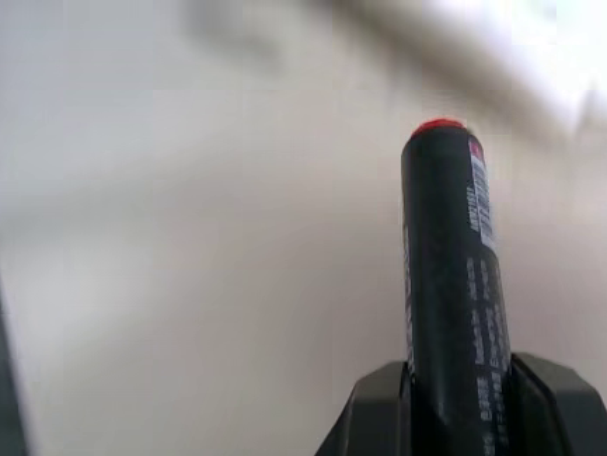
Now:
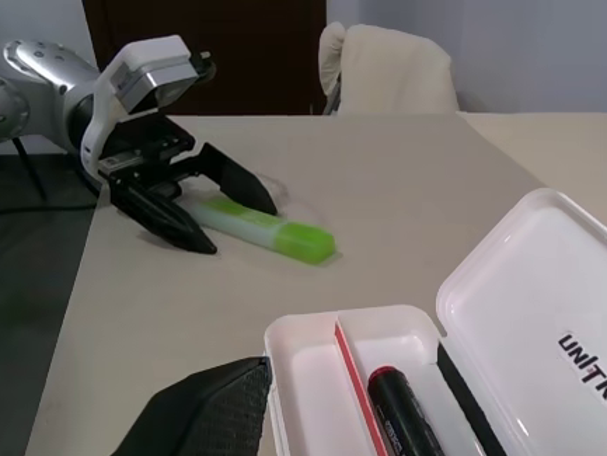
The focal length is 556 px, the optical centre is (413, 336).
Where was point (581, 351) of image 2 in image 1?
out of view
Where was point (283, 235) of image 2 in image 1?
out of view
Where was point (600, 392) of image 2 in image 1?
out of view
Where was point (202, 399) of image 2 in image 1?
on the gripper
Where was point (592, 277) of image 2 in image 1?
out of view
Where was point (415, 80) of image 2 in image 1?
out of view
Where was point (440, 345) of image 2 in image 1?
out of view
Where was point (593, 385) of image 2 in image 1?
out of view
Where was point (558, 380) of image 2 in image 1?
out of view
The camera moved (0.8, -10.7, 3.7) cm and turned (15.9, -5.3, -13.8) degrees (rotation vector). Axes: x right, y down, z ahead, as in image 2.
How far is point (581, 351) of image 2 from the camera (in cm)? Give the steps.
Match in image 1: out of view, so can't triangulate
Estimated depth: about 24.4 cm
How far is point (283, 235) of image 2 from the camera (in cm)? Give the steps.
Match in image 1: out of view, so can't triangulate
Estimated depth: about 36.6 cm
